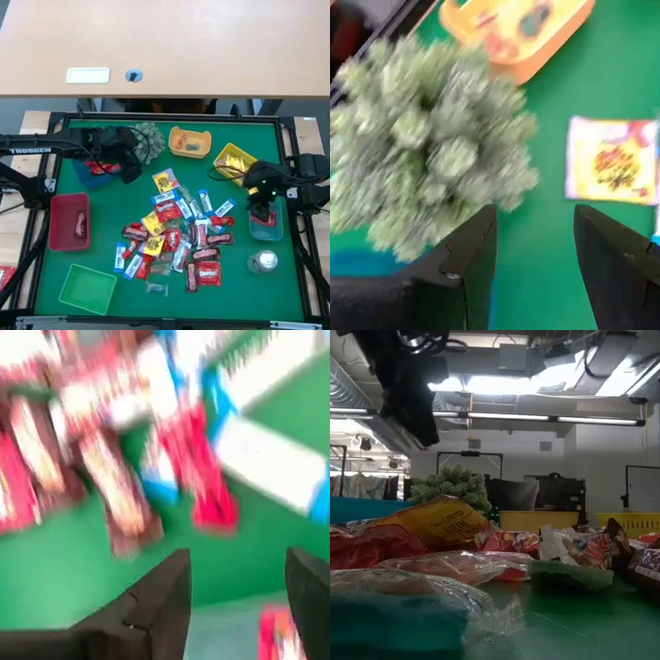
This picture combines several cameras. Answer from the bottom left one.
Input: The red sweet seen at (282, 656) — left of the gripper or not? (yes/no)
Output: No.
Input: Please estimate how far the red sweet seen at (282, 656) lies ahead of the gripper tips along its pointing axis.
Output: About 6.2 centimeters.
